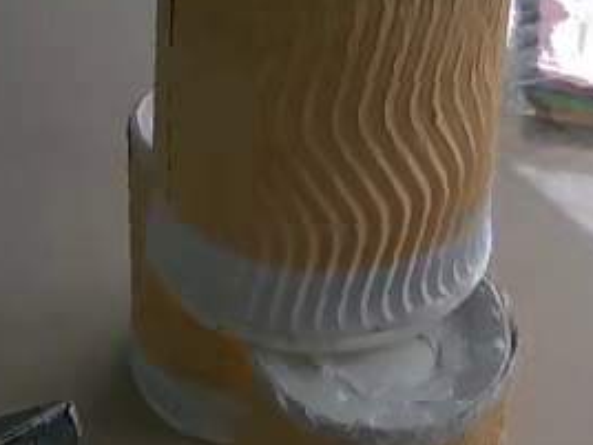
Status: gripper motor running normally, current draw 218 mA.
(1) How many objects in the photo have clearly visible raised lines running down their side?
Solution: Only one
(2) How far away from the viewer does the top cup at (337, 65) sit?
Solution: 5.1 inches.
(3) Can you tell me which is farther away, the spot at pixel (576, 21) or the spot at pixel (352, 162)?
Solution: The spot at pixel (576, 21).
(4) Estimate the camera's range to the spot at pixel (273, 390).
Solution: 6.1 inches.
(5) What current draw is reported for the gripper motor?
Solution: The reported current draw is 218 mA.
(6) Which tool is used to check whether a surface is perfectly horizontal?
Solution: A spirit level
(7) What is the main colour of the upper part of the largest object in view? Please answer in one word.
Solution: Brown
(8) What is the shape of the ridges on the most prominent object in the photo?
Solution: The ridges are wavy.
